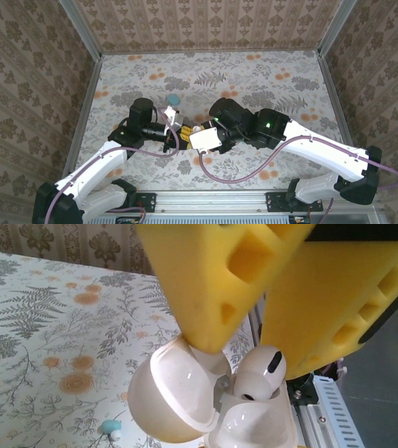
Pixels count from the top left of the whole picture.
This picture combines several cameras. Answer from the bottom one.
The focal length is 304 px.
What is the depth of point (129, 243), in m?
0.684
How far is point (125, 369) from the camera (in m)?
0.430
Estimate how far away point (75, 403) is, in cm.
36.8
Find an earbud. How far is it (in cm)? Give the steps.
Position in the image: (257, 376)
Edges: (238, 368), (283, 378)
Size in pixels = √((283 − 238)² + (378 − 368)²) = 46 px
Real size ≈ 1.5 cm
Distance = focal length × real size ÷ size in pixels = 304 × 1.5 ÷ 46 = 9.9 cm
